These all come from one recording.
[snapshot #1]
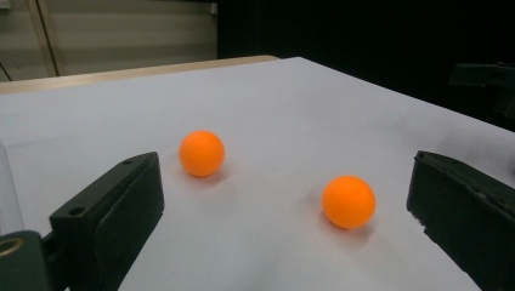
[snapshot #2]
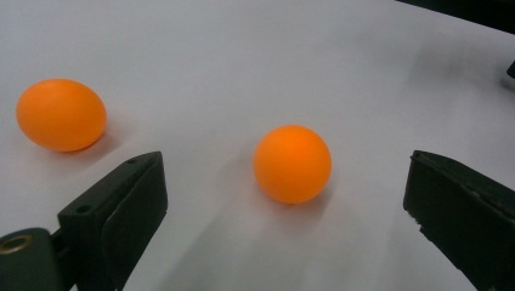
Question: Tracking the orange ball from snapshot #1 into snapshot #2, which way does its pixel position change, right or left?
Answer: right

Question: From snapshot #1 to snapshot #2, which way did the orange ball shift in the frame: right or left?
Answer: right

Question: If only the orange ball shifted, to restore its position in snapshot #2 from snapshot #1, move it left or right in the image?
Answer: right

